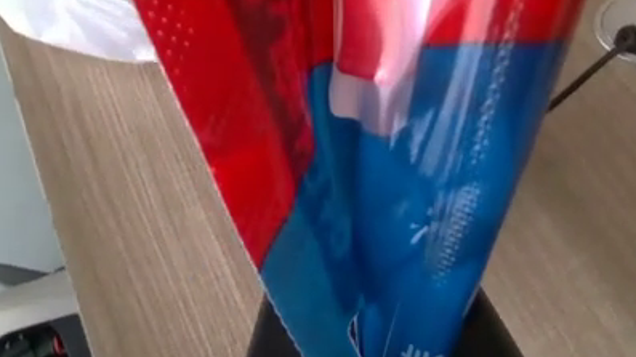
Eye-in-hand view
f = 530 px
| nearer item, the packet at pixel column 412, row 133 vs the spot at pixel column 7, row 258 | The packet at pixel column 412, row 133 |
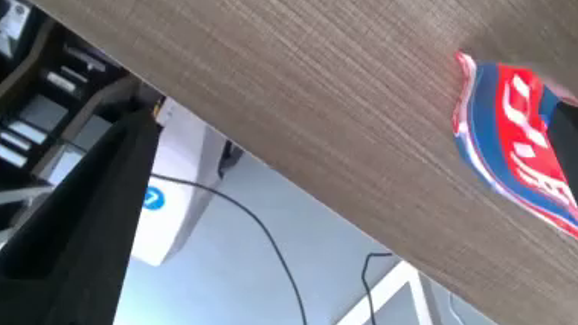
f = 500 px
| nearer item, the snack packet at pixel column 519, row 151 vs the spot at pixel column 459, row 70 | The snack packet at pixel column 519, row 151 |
